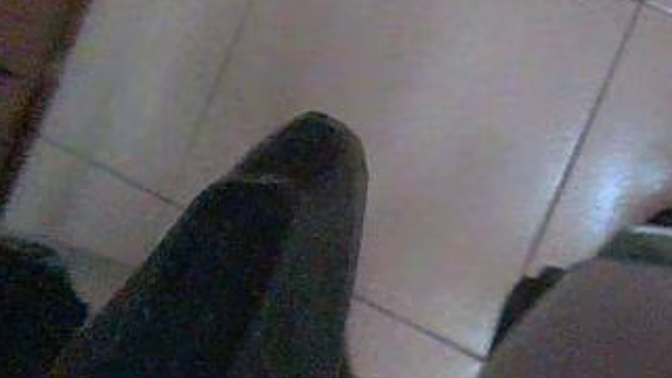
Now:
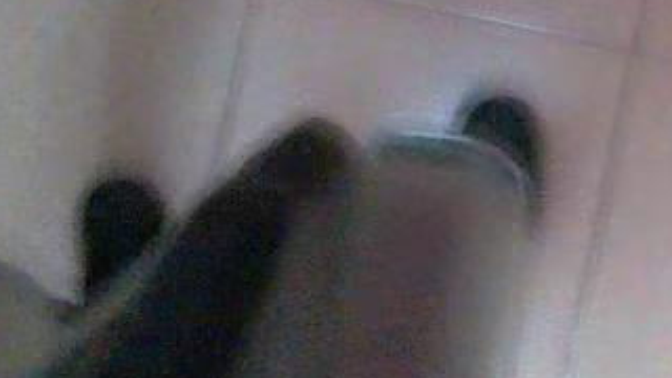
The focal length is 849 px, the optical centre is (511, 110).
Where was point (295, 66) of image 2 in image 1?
[671, 128]
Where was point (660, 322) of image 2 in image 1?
out of view
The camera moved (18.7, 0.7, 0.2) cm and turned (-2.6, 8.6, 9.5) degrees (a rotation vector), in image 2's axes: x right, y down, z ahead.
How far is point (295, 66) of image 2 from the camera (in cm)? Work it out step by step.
In image 1: (671, 128)
Lens distortion: small
Without the rotation = (671, 128) rotated by (2.6, -8.6, -9.5) degrees = (540, 74)
Shift in x = 540 − 295 = 245 px
Pixels from centre = 540 − 511 = 29 px
Depth = (focal length × move right − pixels from centre × move ahead) ÷ shift = (849 × 18.7 − 29 × 0.2) ÷ 245 = (15876.3 − 5.8) ÷ 245 = 15870.5 ÷ 245 = 64.8 cm
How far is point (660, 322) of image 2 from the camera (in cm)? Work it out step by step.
In image 1: out of view, so can't triangulate
Estimated depth ≈ 62.7 cm
